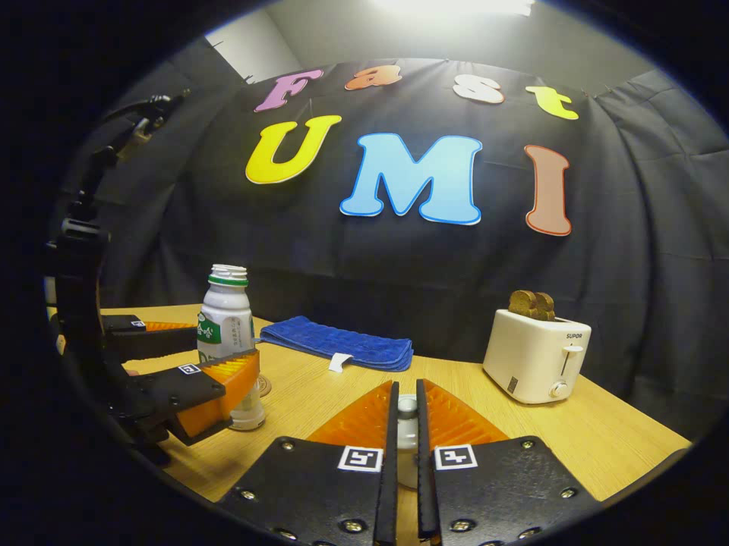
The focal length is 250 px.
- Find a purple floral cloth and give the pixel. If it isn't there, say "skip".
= skip
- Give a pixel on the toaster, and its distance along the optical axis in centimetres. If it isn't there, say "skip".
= <537, 355>, 28 centimeters
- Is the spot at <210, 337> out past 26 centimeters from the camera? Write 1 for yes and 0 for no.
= 0
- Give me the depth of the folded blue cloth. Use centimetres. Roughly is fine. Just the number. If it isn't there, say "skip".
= 51
